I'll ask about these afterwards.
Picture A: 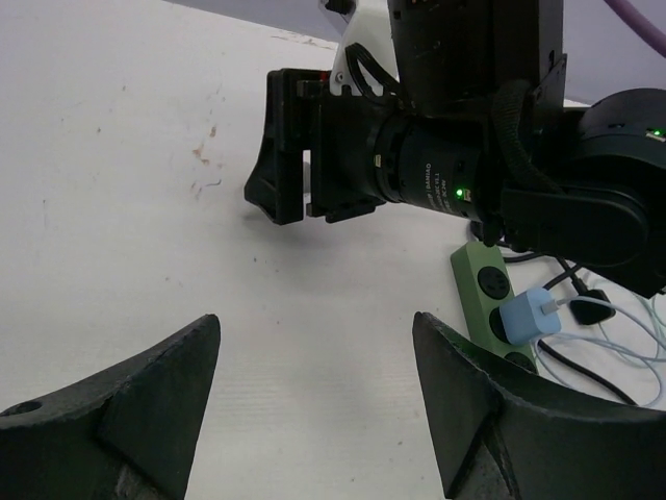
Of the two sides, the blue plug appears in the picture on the right.
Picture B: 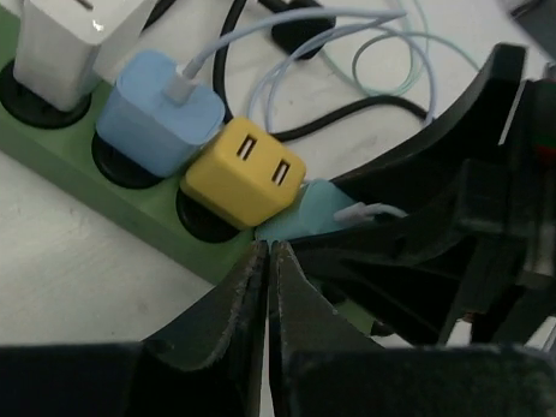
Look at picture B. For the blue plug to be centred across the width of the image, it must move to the right.
